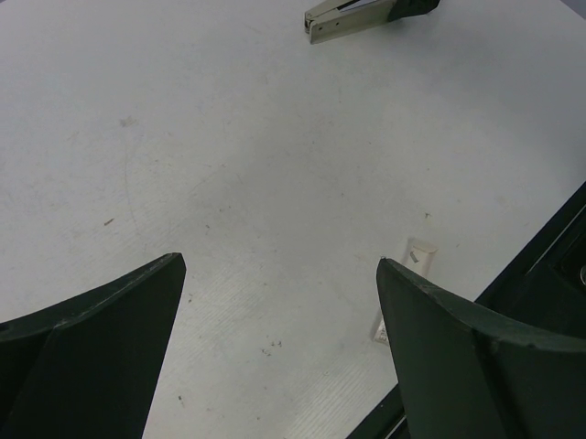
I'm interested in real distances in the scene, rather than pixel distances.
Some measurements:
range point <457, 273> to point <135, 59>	48.7 cm
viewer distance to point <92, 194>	41.8 cm
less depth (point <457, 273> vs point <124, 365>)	point <124, 365>
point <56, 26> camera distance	47.7 cm
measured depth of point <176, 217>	41.6 cm
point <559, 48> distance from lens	51.9 cm
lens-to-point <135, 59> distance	47.1 cm
